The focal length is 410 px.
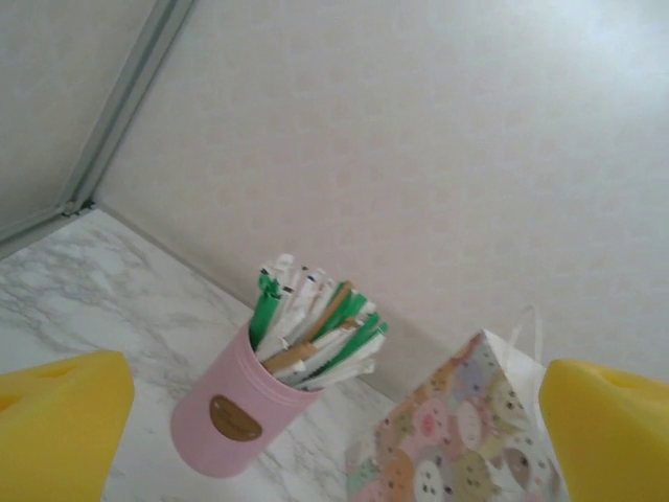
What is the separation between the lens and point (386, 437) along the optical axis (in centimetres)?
51.0

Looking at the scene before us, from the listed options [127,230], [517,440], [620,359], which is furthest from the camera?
[620,359]

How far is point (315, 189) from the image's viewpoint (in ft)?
2.04

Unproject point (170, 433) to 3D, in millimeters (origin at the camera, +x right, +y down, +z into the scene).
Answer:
(-172, 196, 431)

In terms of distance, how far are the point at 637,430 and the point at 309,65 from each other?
567 millimetres

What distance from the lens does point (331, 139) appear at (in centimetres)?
58.9

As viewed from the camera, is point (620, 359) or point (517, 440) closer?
point (517, 440)

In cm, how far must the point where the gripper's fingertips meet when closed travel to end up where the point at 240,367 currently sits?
30.3

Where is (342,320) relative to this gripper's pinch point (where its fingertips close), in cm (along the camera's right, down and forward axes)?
(0.9, 4.4, 32.6)

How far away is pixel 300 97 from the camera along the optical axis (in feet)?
1.87

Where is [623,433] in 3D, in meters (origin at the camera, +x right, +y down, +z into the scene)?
(0.050, 0.031, 0.069)

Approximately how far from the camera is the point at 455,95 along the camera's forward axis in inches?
21.55

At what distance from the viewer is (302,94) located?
0.57m

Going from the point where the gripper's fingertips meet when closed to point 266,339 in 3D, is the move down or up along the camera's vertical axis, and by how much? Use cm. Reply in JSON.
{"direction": "down", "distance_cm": 4.9}

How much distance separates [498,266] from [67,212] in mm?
660

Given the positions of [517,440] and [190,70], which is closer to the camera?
[517,440]

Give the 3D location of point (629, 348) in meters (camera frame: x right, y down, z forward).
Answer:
(0.499, 0.167, 0.681)

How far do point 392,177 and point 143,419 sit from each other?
44.0cm

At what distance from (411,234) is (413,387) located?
30.7cm

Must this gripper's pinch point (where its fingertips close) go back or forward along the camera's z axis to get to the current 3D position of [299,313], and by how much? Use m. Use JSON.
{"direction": "forward", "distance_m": 0.249}

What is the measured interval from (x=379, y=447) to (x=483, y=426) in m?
0.17

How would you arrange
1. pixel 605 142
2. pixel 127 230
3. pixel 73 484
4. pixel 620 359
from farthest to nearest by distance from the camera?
pixel 620 359, pixel 127 230, pixel 605 142, pixel 73 484

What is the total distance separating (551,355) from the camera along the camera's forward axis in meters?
0.70

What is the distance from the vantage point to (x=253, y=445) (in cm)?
40.4

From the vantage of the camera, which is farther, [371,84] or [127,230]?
[127,230]

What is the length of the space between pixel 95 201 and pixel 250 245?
10.24 inches

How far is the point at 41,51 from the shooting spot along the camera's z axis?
39.1cm
